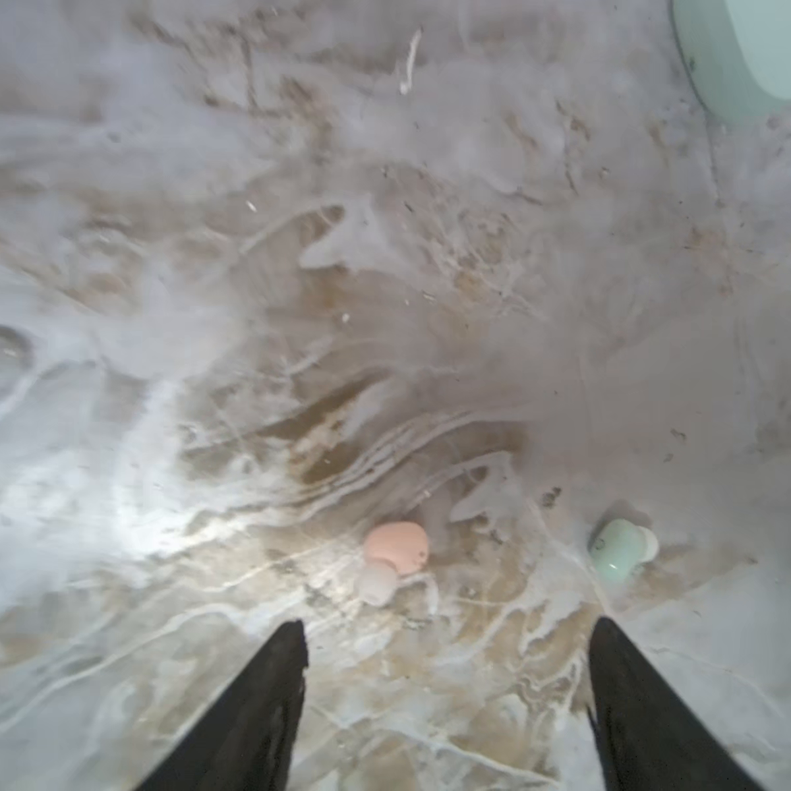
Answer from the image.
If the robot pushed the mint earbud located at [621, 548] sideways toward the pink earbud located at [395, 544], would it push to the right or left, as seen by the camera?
Left

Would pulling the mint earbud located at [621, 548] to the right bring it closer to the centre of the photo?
No

